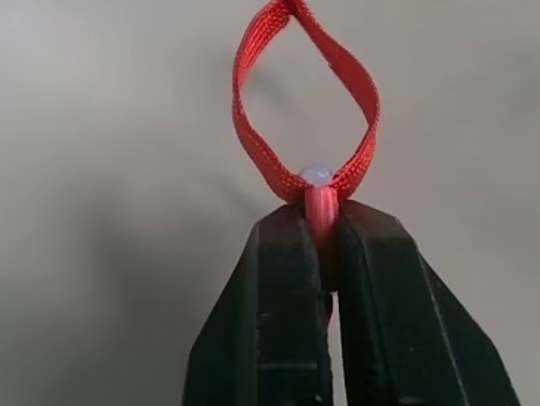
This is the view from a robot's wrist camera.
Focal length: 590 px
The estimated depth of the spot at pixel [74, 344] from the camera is 11.5 cm.
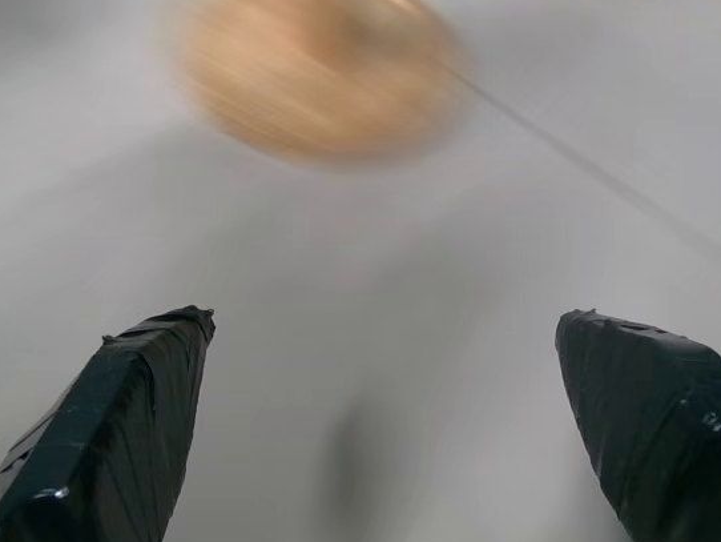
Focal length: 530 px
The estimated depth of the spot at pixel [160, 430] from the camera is 7.3 cm.
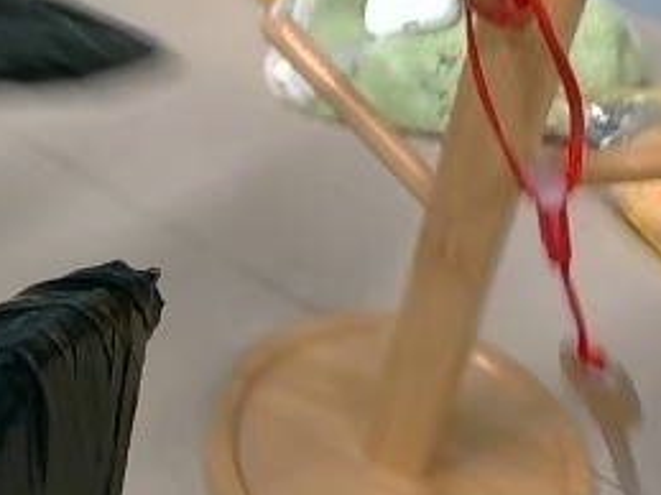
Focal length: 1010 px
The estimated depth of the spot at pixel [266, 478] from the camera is 30.3 cm.
